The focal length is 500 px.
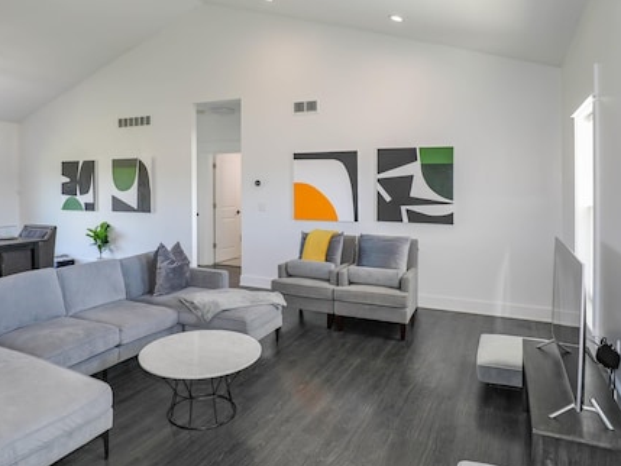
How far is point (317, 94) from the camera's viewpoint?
22.1 ft

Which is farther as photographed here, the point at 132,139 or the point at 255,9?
the point at 132,139

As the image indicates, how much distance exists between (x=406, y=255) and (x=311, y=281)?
1.05m

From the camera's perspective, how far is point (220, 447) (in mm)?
2798

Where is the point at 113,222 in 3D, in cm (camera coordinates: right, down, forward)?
(-348, -19, 854)

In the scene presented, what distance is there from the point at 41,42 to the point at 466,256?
6.54 metres

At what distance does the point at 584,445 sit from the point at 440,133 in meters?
4.49

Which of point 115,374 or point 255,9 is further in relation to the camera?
point 255,9

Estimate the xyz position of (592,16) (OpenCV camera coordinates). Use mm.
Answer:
(1856, -1432, 3489)

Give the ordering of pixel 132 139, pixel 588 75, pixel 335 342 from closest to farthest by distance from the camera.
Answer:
pixel 588 75, pixel 335 342, pixel 132 139

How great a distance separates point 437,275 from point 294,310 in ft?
5.94

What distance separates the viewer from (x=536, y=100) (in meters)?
5.68

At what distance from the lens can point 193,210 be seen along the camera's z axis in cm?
787

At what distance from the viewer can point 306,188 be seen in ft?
22.5

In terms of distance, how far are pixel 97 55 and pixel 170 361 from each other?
6688 millimetres

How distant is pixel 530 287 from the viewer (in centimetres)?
582

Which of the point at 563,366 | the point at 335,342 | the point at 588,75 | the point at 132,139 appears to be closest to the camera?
the point at 563,366

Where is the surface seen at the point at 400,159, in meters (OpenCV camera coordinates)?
(1.09, -0.90, 6.29)

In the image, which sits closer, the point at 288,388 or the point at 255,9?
the point at 288,388

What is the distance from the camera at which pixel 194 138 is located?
7.79m

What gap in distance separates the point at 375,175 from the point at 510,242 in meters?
1.76

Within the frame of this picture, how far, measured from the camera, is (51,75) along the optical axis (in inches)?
317

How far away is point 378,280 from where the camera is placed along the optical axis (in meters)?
5.22
